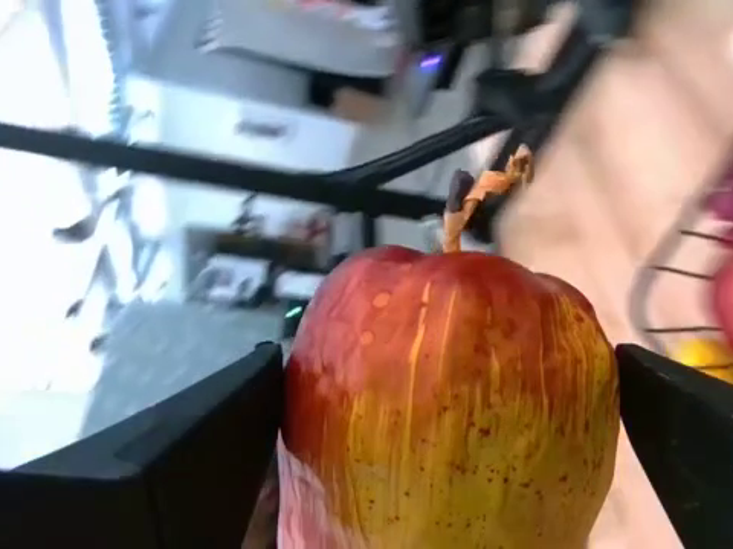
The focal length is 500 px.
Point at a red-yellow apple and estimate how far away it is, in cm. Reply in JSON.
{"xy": [443, 398], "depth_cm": 8.2}
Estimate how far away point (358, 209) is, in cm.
71.5
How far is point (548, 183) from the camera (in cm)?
64.8
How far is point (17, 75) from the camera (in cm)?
381.4
